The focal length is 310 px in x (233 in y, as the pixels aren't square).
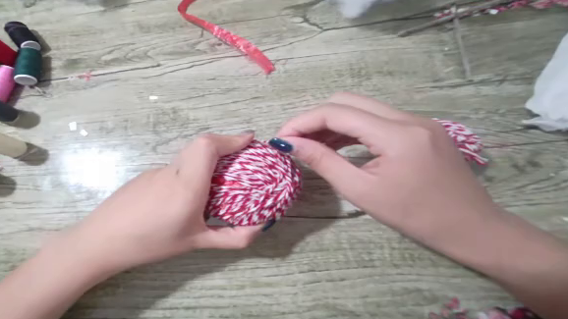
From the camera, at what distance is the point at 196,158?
17.5cm

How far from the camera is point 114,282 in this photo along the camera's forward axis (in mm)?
224

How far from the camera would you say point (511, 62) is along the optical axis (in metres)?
0.329

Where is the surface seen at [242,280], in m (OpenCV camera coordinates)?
(-0.032, 0.120, 0.240)

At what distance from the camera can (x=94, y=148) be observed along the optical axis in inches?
10.00

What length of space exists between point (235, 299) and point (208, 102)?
21.6 centimetres

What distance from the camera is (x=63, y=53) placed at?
27.9 cm

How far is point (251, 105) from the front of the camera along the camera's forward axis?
28.8 centimetres

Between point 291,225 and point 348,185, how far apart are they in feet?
0.315

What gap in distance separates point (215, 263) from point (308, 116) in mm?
165

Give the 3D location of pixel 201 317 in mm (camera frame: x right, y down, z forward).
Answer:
(-61, 153, 228)

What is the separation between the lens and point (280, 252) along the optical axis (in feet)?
0.827

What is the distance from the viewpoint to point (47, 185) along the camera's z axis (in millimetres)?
237

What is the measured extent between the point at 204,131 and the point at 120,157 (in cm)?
8.4

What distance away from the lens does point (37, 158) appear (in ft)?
0.794

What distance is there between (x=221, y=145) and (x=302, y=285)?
154mm

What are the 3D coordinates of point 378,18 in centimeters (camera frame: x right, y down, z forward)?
(8.9, -18.6, 33.1)

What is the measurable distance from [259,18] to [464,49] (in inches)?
7.59
